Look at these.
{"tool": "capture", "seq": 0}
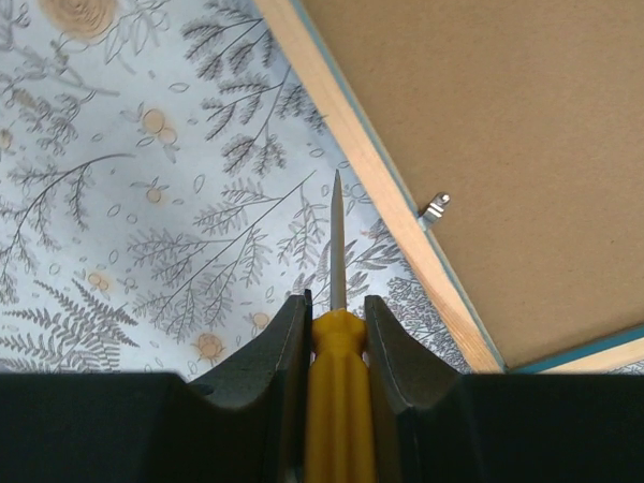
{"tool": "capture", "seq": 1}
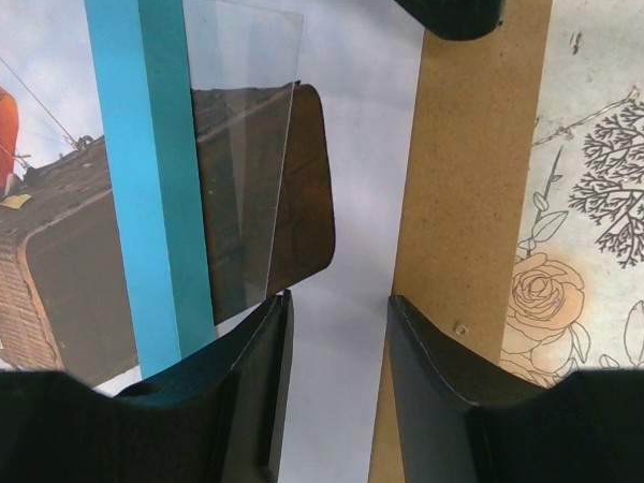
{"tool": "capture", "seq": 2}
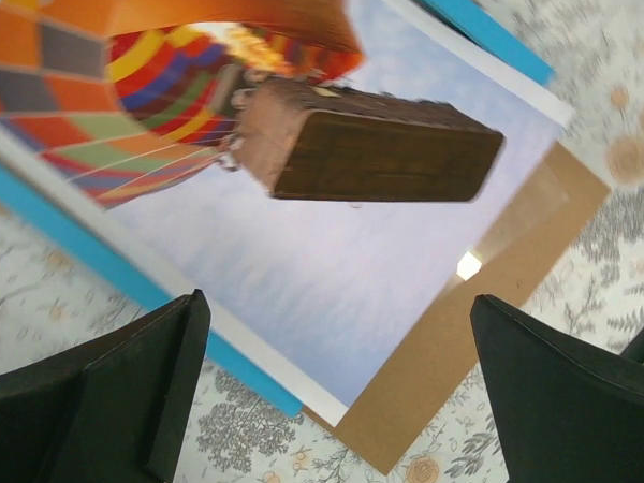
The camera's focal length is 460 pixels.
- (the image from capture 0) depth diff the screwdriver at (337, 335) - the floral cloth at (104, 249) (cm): -17.7
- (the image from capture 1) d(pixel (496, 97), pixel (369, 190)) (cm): 4.6
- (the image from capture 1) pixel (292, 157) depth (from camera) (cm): 15.0
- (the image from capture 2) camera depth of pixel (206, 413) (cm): 37.2
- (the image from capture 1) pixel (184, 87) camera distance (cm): 14.5
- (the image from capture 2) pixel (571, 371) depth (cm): 8.1
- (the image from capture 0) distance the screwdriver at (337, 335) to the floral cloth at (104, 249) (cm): 22.4
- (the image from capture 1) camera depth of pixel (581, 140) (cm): 12.3
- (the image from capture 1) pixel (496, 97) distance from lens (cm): 12.6
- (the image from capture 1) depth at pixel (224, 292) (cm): 16.9
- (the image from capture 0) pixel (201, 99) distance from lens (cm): 23.7
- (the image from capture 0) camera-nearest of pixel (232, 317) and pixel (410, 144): pixel (410, 144)
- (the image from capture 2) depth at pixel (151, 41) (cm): 36.3
